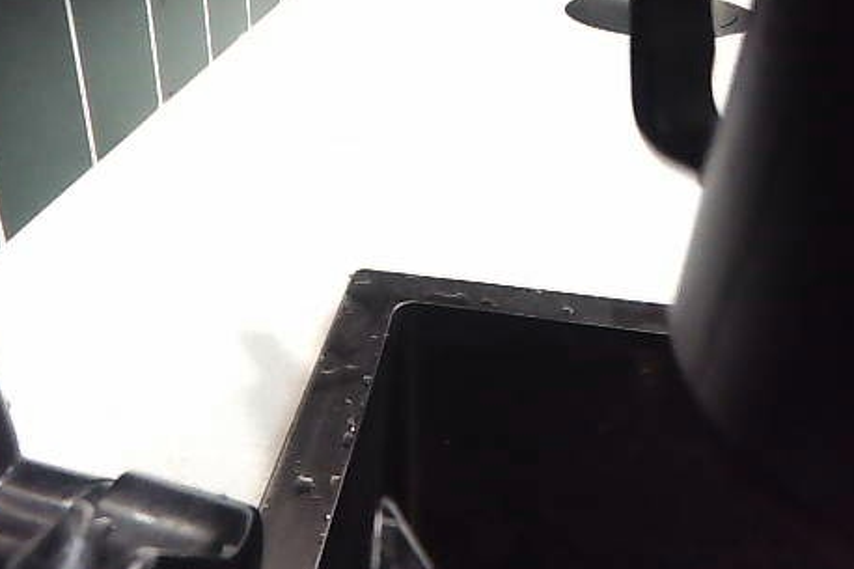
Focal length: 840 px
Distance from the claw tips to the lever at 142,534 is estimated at 76 millimeters.
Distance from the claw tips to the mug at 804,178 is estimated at 75 millimeters.
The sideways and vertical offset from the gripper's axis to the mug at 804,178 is 63 millimeters right and 35 millimeters up.
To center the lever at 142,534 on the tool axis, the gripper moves 24 millimeters left and 56 millimeters down.
